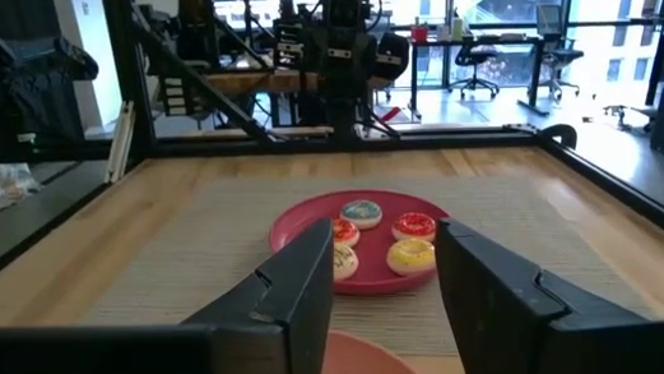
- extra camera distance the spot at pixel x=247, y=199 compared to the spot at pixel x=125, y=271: 15.2 centimeters.
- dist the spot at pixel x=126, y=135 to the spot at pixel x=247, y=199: 28.4 centimeters.
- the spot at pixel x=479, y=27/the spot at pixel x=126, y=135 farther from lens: The spot at pixel x=479, y=27.
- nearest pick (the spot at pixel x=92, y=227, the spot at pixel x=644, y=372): The spot at pixel x=644, y=372.
